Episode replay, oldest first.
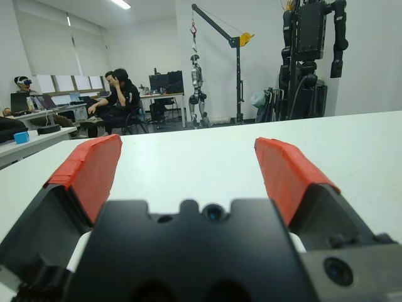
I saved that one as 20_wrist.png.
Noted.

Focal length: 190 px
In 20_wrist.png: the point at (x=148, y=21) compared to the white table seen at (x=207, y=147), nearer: white table seen at (x=207, y=147)
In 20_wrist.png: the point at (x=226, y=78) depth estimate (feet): 10
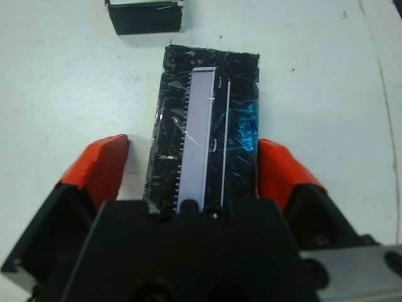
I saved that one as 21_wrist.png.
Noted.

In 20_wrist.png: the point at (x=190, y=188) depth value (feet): 1
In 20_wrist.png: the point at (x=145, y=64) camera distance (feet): 15
